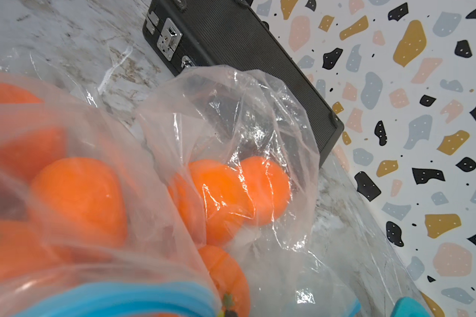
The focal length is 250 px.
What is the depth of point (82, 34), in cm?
30.5
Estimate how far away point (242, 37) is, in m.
0.381
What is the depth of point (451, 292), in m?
0.454
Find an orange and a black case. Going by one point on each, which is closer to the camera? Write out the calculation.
Orange: pixel (264, 176), depth ≈ 22.2 cm
Black case: pixel (215, 31), depth ≈ 34.5 cm
Comparison: 22.2 < 34.5
Closer to the camera: orange
